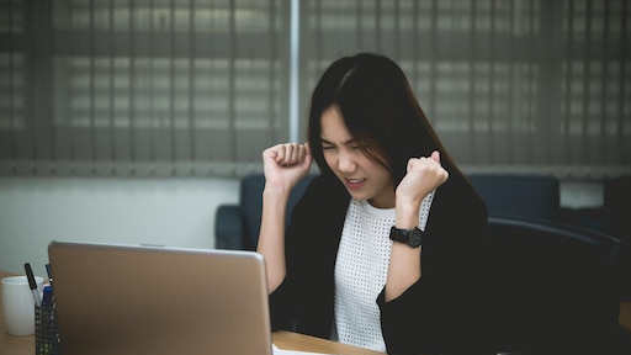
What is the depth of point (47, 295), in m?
1.338
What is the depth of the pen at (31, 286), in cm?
141.7
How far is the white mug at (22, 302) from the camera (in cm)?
146.2
